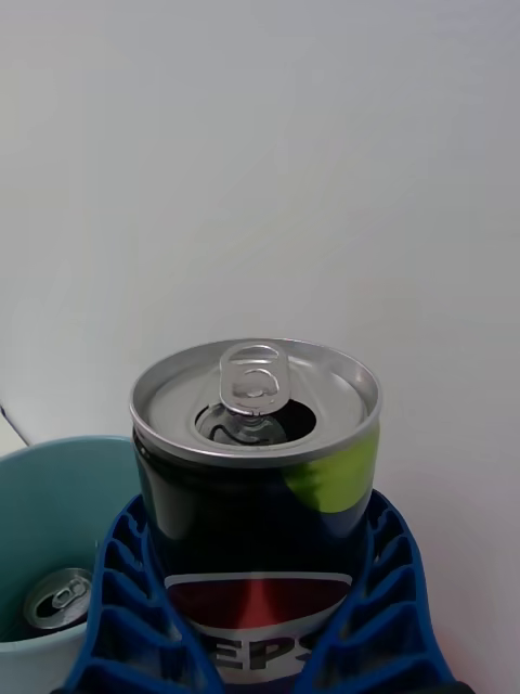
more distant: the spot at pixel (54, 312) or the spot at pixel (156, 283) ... the spot at pixel (54, 312)
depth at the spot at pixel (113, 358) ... 0.385 meters
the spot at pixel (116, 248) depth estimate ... 0.330 meters
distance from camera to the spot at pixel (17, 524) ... 0.316 meters
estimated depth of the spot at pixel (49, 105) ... 0.348 meters
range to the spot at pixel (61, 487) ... 0.329 meters
